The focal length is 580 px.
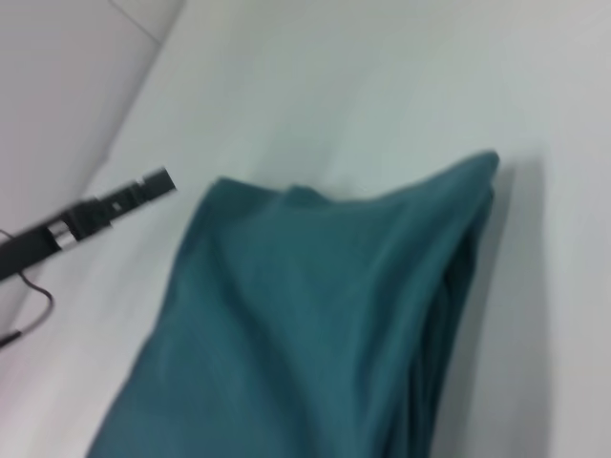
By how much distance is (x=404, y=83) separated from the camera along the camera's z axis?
436mm

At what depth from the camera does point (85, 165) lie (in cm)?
87.9

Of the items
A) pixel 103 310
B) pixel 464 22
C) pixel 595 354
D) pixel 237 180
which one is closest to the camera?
pixel 595 354

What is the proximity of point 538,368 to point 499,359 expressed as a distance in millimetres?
19

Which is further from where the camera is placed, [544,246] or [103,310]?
[103,310]

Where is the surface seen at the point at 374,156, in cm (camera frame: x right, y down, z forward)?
(4.6, -5.4, 41.7)

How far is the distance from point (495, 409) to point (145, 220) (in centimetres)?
47.7

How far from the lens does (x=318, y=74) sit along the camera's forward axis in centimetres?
53.7

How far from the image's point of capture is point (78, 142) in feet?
2.863

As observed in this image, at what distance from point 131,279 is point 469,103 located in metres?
0.385

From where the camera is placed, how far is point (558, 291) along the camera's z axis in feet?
0.885

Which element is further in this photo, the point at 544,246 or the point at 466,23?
the point at 466,23

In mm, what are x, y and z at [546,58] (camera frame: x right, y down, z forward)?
(141, -104, 349)

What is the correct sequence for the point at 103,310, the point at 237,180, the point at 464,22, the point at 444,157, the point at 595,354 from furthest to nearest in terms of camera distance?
the point at 103,310 → the point at 237,180 → the point at 464,22 → the point at 444,157 → the point at 595,354

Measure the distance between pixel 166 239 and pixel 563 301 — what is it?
41.3 centimetres

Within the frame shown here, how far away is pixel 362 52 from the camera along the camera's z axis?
1.643ft

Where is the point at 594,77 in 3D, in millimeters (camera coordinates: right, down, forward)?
(154, -84, 318)

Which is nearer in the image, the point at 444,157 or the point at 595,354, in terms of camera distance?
the point at 595,354

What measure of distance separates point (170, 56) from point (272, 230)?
22.19 inches

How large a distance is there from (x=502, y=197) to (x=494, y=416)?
11.9 cm

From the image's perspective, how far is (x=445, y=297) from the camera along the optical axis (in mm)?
291

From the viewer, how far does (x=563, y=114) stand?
1.050 ft

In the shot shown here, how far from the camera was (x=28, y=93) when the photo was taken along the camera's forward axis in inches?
32.31
